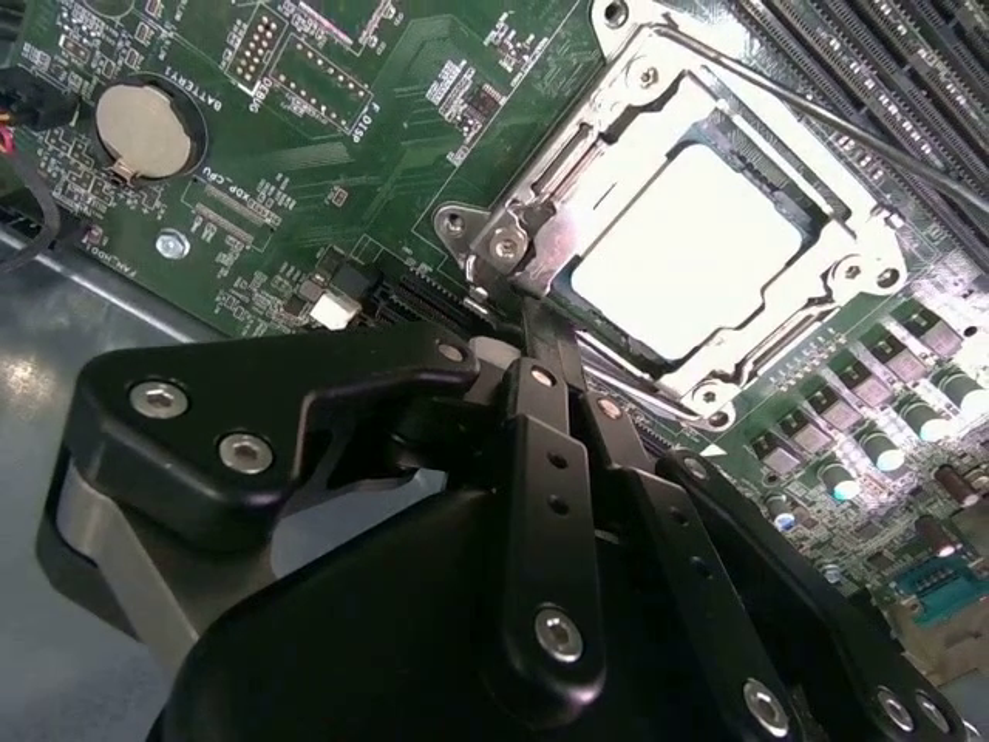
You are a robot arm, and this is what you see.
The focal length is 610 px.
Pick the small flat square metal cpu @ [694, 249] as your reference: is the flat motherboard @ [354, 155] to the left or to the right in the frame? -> left
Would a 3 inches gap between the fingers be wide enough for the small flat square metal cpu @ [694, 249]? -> yes
